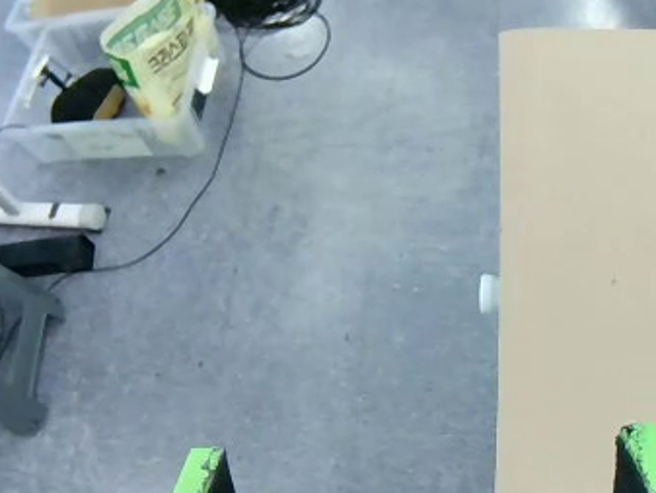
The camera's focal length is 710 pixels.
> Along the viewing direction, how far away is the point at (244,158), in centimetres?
164.3 centimetres
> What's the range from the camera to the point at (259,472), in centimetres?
133.2 centimetres
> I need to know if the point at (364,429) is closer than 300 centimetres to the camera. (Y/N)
Y
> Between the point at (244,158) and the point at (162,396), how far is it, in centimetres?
57.3 centimetres
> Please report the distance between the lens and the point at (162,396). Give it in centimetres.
144.7 centimetres
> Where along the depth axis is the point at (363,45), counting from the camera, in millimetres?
1706 millimetres
